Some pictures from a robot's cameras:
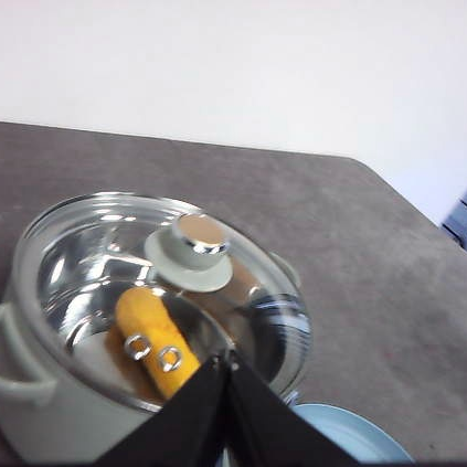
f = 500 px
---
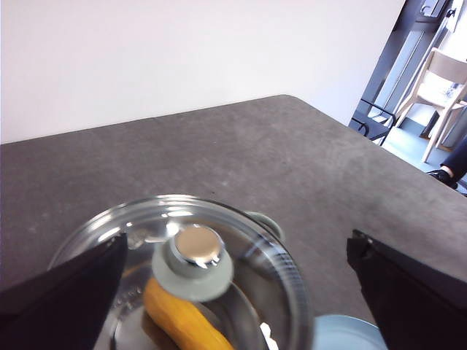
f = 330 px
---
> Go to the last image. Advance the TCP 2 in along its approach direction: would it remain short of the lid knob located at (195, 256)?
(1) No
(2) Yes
2
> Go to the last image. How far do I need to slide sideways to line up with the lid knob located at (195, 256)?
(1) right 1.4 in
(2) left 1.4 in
2
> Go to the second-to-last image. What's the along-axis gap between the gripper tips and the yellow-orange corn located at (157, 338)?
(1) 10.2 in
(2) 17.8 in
1
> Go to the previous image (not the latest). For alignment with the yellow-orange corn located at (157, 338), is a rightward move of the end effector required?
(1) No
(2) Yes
1
